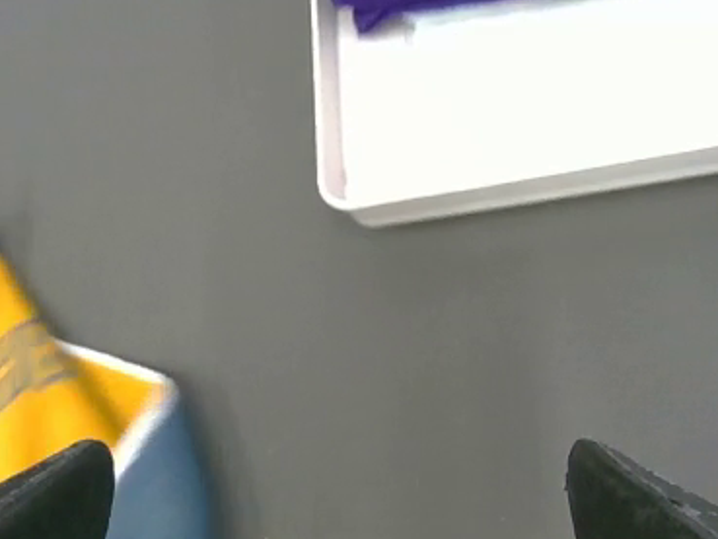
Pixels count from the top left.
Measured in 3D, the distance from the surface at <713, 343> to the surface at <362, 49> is 22.1 cm.
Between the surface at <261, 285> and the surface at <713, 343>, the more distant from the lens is the surface at <261, 285>.
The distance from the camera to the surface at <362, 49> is 40.2 cm.
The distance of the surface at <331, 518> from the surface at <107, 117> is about 28.3 cm.
